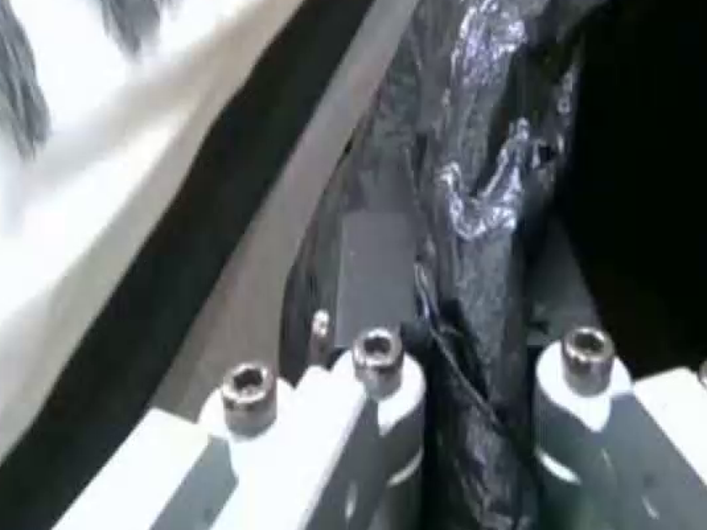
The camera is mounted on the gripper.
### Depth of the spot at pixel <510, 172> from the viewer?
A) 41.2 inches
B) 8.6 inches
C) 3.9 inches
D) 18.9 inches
C

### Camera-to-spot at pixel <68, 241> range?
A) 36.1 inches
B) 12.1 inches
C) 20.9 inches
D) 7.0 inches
B

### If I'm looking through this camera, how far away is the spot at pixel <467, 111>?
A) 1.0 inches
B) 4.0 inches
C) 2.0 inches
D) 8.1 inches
B

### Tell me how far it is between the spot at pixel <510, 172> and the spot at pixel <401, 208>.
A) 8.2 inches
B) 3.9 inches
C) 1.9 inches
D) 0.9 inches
D

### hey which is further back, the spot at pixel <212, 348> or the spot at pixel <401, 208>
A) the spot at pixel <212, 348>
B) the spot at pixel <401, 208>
A

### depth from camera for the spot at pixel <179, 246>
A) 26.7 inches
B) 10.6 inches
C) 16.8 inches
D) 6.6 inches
C

